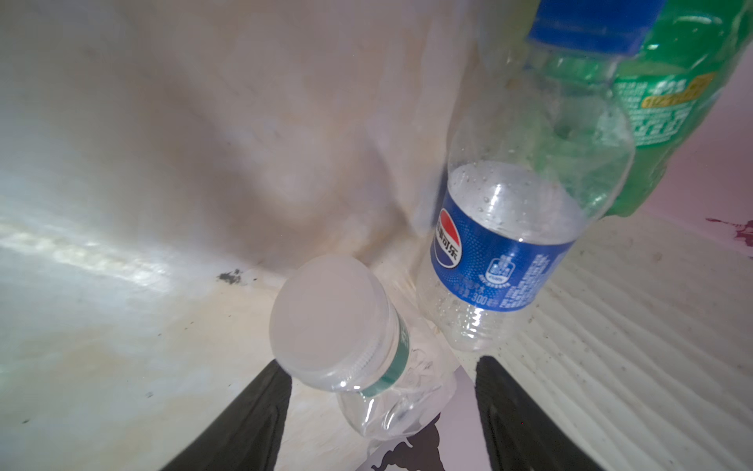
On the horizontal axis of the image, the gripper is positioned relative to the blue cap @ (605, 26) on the left.
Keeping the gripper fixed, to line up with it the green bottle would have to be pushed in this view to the left.
